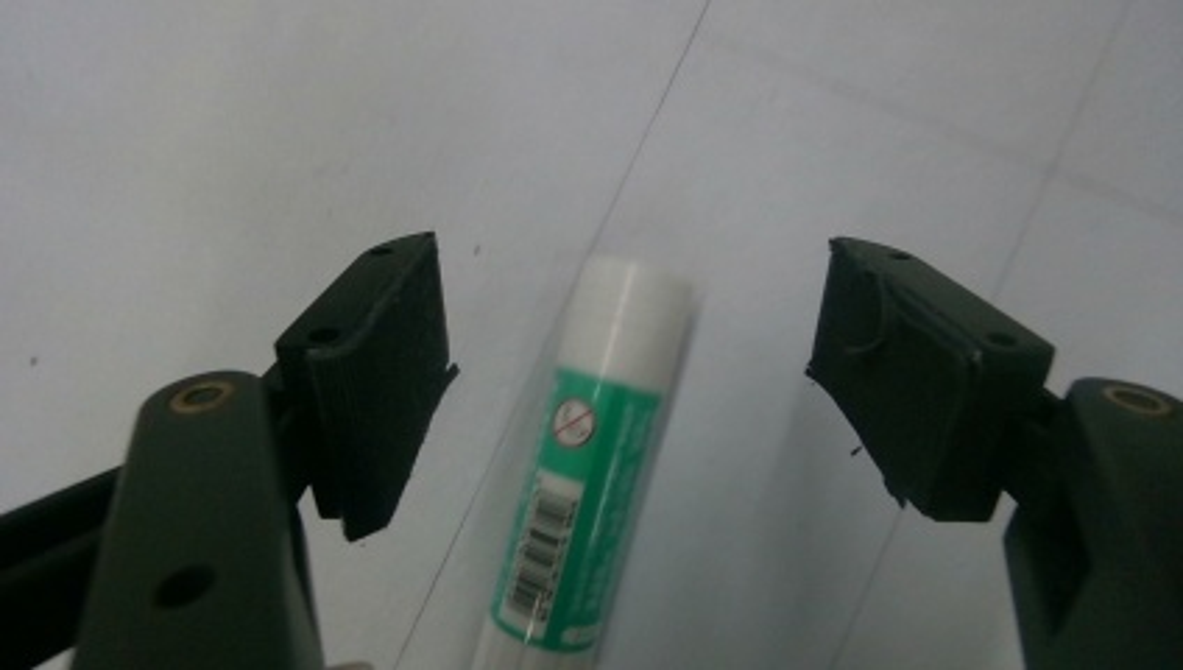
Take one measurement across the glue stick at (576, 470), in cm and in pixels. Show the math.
Physical span ≈ 2.6 cm
Endpoints: (535, 459), (642, 490)
Span in the image = √((642 − 535)² + (490 − 459)²) = 111 px
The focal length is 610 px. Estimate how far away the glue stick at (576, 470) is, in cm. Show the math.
Distance from the camera = focal length × physical span / span in the image = 610 × 2.6 / 111 = 14.3 cm
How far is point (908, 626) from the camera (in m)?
0.140
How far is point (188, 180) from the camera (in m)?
0.165
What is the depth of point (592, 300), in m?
0.132
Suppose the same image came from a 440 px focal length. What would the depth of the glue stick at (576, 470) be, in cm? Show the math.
Distance from the camera = focal length × physical span / span in the image = 440 × 2.6 / 111 = 10.3 cm
